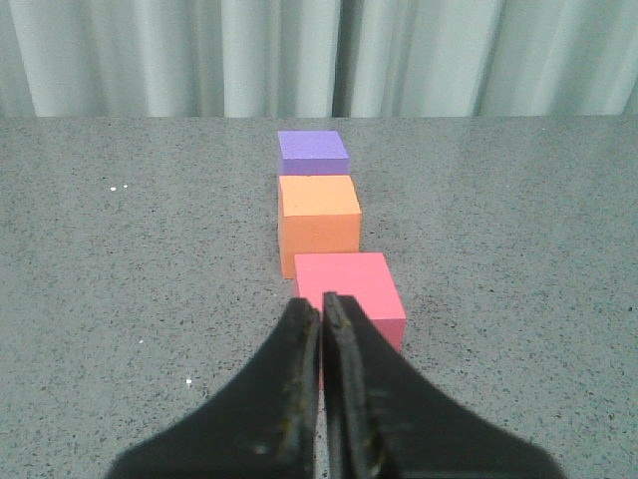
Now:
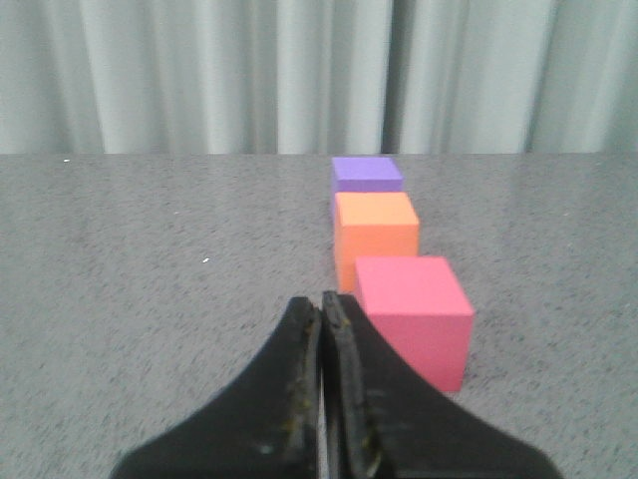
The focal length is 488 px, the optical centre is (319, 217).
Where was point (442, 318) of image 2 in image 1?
[374, 325]
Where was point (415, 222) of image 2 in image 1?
[357, 211]
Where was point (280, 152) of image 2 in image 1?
[227, 114]
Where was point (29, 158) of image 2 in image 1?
out of view
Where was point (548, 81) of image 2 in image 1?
[501, 40]
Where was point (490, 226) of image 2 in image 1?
[435, 200]
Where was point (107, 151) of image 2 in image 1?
[37, 113]
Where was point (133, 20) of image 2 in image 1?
out of view
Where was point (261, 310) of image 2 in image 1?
[201, 303]
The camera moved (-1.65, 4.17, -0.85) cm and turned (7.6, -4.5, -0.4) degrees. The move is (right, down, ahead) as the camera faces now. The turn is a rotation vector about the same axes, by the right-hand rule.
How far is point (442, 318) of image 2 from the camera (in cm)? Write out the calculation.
Match in image 1: (374, 325)
Lens distortion: small
Without the rotation = (374, 325) rotated by (-7.6, 4.5, 0.4) degrees = (415, 398)
Shift in y = 398 - 318 = 80 px
Pixels from centre = 398 - 217 = 181 px
Depth = (focal length · move down - pixels from centre · move ahead) / shift = (488 · 4.17 - 181 · (-0.85)) / 80 = (2034.96 - (-153.85)) / 80 = 2188.81 / 80 = 27.4 cm
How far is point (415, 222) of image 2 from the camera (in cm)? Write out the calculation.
Match in image 1: (357, 211)
Lens distortion: small
Without the rotation = (357, 211) rotated by (-7.6, 4.5, 0.4) degrees = (396, 277)
Shift in y = 277 - 222 = 55 px
Pixels from centre = 277 - 217 = 60 px
Depth = (focal length · move down - pixels from centre · move ahead) / shift = (488 · 4.17 - 60 · (-0.85)) / 55 = (2034.96 - (-51)) / 55 = 2085.96 / 55 = 37.9 cm
